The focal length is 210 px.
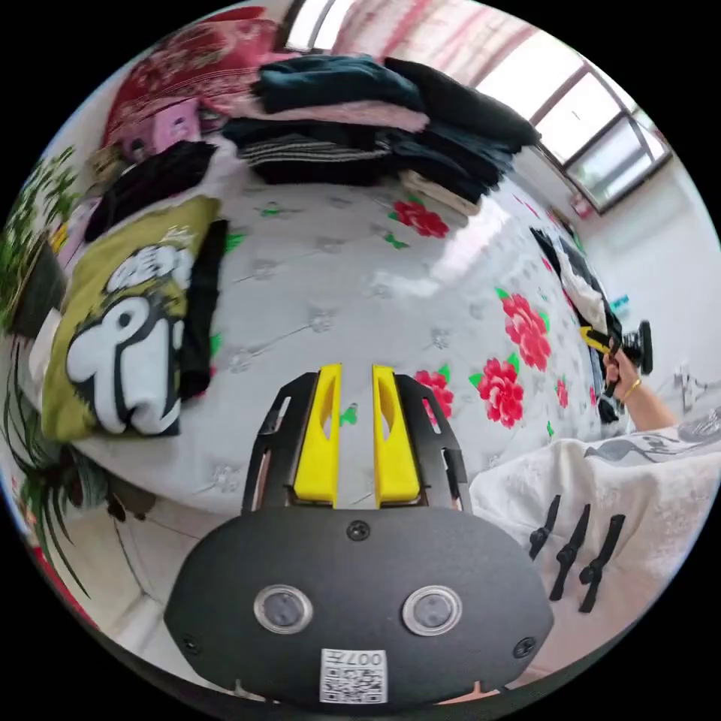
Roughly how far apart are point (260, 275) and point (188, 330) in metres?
0.173

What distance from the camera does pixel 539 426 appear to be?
44.5 cm

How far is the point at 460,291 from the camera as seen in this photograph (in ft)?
1.587

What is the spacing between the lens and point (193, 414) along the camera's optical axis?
0.267 m

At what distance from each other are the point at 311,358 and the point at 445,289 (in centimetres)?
35.8

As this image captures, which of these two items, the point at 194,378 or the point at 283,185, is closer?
the point at 194,378

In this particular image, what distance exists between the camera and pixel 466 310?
470 mm

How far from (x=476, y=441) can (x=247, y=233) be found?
66.2 centimetres

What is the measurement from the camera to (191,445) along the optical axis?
25.3 cm

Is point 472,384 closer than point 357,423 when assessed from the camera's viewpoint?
No

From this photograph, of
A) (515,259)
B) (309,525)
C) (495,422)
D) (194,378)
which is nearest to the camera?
(309,525)

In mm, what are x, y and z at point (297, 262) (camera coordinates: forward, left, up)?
(384, 132, 210)

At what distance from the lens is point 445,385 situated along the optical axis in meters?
0.399

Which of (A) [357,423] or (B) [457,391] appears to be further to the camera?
(B) [457,391]

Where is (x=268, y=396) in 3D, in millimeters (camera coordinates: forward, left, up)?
(310, 148, -46)

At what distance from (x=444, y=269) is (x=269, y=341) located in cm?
45.5

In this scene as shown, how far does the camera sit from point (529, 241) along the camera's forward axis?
0.778 meters

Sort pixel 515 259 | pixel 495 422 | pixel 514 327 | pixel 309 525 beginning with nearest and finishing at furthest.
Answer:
pixel 309 525 < pixel 495 422 < pixel 514 327 < pixel 515 259

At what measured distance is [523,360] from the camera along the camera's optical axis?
0.488 meters

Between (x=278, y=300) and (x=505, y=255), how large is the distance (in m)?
0.798

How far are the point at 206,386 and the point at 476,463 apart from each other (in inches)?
20.01

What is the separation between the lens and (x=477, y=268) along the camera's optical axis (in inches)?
21.13

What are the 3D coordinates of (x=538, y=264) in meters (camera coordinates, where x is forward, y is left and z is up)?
(0.721, -0.828, 0.482)
